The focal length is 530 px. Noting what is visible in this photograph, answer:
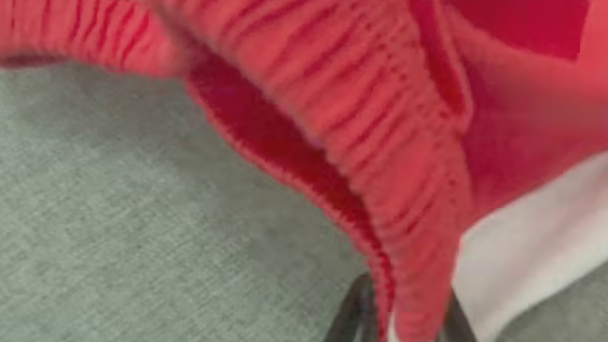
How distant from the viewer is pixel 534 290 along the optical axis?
0.106 metres

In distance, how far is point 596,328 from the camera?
10.0 cm

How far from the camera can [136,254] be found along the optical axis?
12.0 cm

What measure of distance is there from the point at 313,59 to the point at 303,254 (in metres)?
0.056

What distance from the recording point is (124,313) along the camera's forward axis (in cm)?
11.1

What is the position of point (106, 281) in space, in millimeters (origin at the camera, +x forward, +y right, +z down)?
(117, -42, 24)

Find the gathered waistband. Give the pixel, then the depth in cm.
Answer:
[303, 48], 7.1 cm

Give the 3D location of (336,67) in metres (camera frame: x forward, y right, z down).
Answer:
(0.072, 0.004, -0.013)

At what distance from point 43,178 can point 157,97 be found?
1.38 inches

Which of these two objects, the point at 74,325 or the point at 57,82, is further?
the point at 57,82

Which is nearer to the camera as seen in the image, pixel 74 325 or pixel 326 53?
pixel 326 53

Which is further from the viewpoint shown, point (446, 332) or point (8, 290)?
point (8, 290)

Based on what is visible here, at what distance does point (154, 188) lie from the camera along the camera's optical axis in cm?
13.2

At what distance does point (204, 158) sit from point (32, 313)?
5.1 centimetres

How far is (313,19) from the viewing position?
0.232 ft

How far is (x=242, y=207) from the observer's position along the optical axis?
0.126 meters

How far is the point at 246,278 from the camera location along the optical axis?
114 millimetres

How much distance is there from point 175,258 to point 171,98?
50 mm
